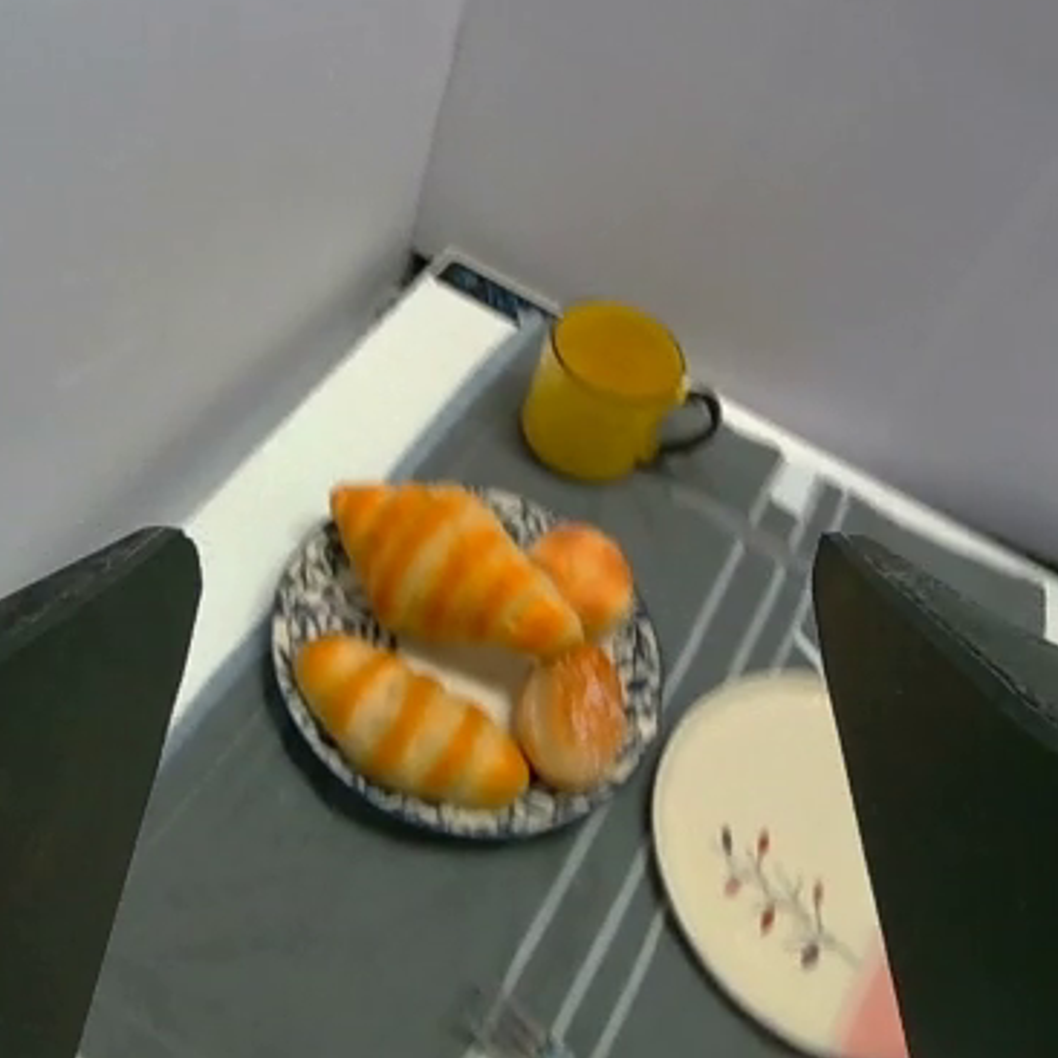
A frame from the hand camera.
Shifting my gaze from the yellow mug to the rolls in this shot, do my eyes move left or right?
left
One person says the rolls is left of the yellow mug in the camera view; another says right. Which word did the mistaken person use: left or right?
right
If paint floods the photo upward from the bottom, does the yellow mug stay clear of it longer than the rolls?
yes
To crop the yellow mug out of the photo while keeping the rolls, which edge should you trim from: bottom or top?
top
